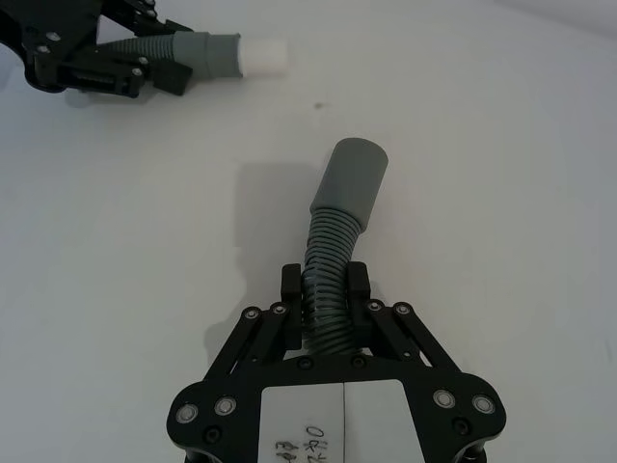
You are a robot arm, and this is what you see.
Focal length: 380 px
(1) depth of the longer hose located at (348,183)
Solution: The longer hose located at (348,183) appears at a camera distance of 173 mm.
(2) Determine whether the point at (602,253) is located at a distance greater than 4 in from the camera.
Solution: yep
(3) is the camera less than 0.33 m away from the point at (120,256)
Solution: yep
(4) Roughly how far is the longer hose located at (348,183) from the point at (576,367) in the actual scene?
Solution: A string stretched from the longer hose located at (348,183) to the point at (576,367) would measure 131 mm.
